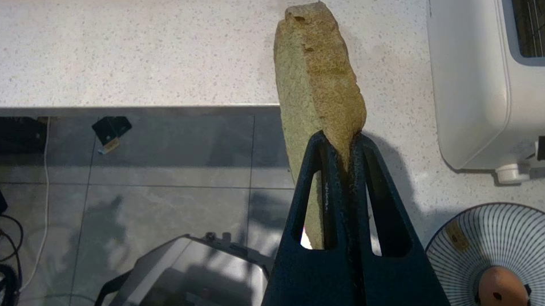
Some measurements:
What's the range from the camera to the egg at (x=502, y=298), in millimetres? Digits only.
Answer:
322
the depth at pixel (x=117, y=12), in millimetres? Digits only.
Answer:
517
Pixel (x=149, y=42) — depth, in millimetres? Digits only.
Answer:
500
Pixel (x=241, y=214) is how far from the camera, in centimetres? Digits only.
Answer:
127.2
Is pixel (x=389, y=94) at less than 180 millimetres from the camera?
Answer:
no
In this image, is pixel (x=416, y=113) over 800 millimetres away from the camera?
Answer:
no
